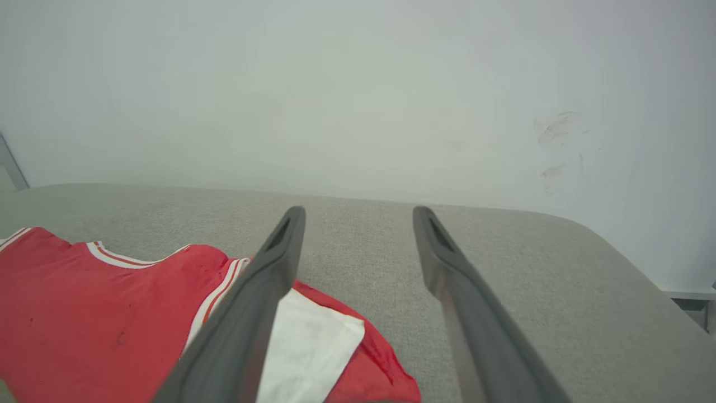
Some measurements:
Are the camera and the spot at pixel x=361, y=91 separated by more than 30 inches? Answer yes or no.
=> no
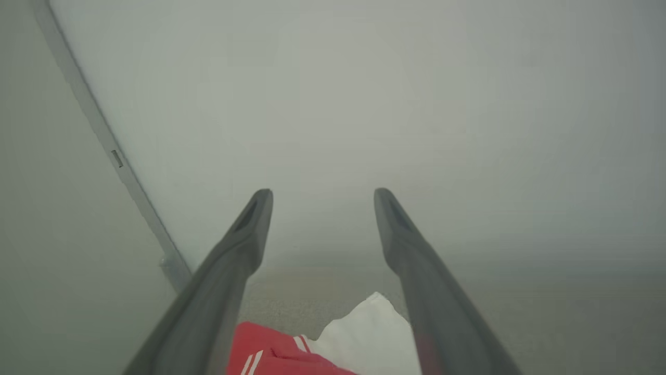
Are the camera and the spot at pixel x=511, y=76 separated by more than 10 inches? Answer yes or no.
=> yes
